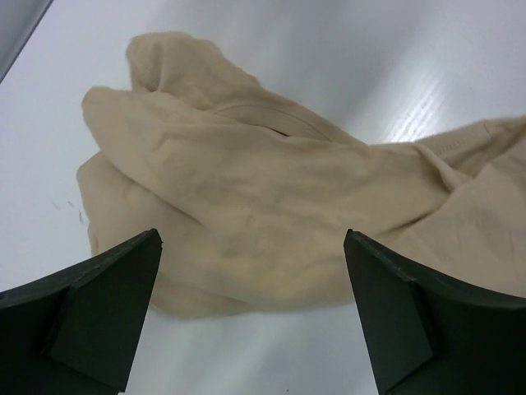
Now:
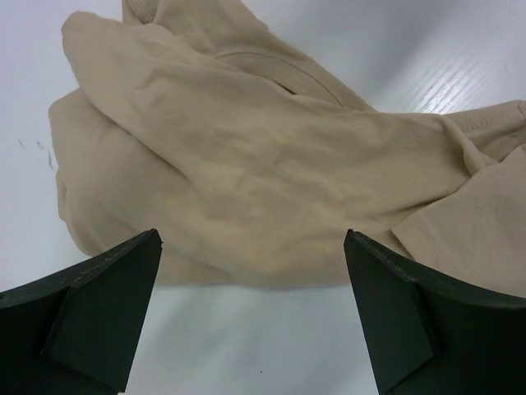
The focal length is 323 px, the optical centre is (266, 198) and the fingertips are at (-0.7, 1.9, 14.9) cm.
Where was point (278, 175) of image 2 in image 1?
[280, 211]
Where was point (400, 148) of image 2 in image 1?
[385, 174]
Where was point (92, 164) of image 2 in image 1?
[118, 219]
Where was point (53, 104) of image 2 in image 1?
[80, 167]
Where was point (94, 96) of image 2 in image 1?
[113, 158]
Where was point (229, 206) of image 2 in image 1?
[240, 243]
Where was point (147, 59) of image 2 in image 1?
[156, 123]
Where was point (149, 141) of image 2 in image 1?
[164, 194]
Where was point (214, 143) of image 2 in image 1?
[221, 190]
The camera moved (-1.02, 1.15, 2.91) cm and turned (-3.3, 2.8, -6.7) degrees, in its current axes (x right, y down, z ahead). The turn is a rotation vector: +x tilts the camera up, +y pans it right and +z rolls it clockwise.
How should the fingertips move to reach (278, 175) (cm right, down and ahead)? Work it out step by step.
Match in image 1: (280, 211)
Lens distortion: small
With the camera's turn undone = (280, 211) rotated by (3.3, -2.8, 6.7) degrees = (264, 193)
Parallax in y = 193 - 175 = 18 px
Pixels from centre = 193 - 198 = -5 px
Depth = (focal length × move down - pixels from centre × move ahead) / parallax = (323 × 1.15 - (-5) × 2.91) / 18 = (371.45 - (-14.55)) / 18 = 386 / 18 = 21.4 cm
Right of the camera = (x - centre x) × depth / focal length = (278 - 266) × 21.4 / 323 = 0.8 cm
Down from the camera = (y - centre y) × depth / focal length = (175 - 198) × 21.4 / 323 = -1.5 cm
Offset = (right, down, depth) - fingertips = (0.8, -1.5, 21.4) - (-0.7, 1.9, 14.9) = (1.5, -3.4, 6.5) cm
Is that point where the fingertips would close? no
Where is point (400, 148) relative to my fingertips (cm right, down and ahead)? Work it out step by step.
Match in image 1: (385, 174)
Lens distortion: small
With the camera's turn undone = (385, 174) rotated by (3.3, -2.8, 6.7) degrees = (371, 169)
Parallax in x = 371 - 400 = -29 px
Pixels from centre = 371 - 266 = 105 px
Depth = (focal length × move right - pixels from centre × move ahead) / parallax = (323 × (-1.02) - 105 × 2.91) / (-29) = (-329.46 - 305.55) / (-29) = -635.01 / (-29) = 21.9 cm
Right of the camera = (x - centre x) × depth / focal length = (400 - 266) × 21.9 / 323 = 9.1 cm
Down from the camera = (y - centre y) × depth / focal length = (148 - 198) × 21.9 / 323 = -3.4 cm
Offset = (right, down, depth) - fingertips = (9.1, -3.4, 21.9) - (-0.7, 1.9, 14.9) = (9.8, -5.3, 7.0) cm
Is that point where the fingertips would close? no
